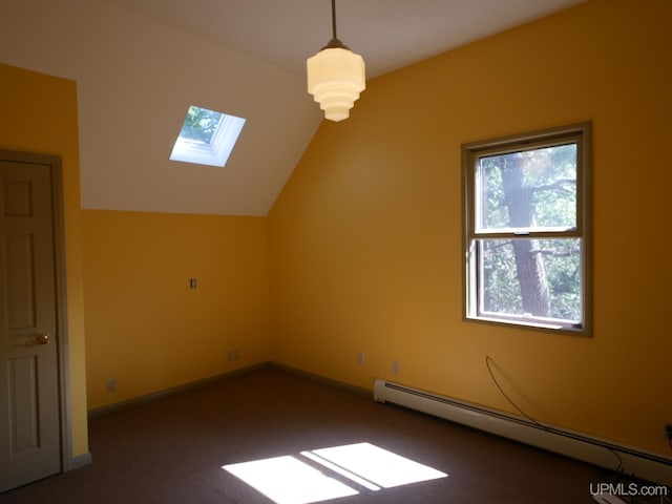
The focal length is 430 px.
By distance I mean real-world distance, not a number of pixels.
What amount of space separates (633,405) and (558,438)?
53cm

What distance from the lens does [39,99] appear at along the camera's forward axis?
287 cm

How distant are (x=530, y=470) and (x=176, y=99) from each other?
12.6ft

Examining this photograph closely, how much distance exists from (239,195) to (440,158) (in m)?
2.31

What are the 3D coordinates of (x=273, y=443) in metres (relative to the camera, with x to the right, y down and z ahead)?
(-0.50, 1.52, 3.40)

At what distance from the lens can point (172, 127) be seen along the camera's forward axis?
3750 millimetres

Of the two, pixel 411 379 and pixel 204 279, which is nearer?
pixel 411 379

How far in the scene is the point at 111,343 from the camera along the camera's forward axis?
403 cm

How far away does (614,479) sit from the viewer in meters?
2.74

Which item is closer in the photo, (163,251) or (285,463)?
(285,463)

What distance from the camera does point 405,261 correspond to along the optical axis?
13.0ft

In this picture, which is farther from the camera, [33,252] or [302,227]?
[302,227]

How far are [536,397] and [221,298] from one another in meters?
3.36

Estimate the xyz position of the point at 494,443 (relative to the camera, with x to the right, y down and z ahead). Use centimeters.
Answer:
(121, 147, 328)

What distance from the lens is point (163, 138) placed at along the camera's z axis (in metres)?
3.79

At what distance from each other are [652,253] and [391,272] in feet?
6.67

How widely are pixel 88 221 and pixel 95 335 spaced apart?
105 centimetres

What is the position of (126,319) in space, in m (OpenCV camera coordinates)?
(-2.02, 0.65, 4.13)

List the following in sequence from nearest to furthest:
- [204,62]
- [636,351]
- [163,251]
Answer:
[636,351], [204,62], [163,251]

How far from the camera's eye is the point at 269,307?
545cm

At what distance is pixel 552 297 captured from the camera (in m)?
3.20

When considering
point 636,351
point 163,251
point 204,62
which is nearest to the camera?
point 636,351

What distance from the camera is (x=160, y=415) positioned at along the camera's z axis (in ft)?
12.9
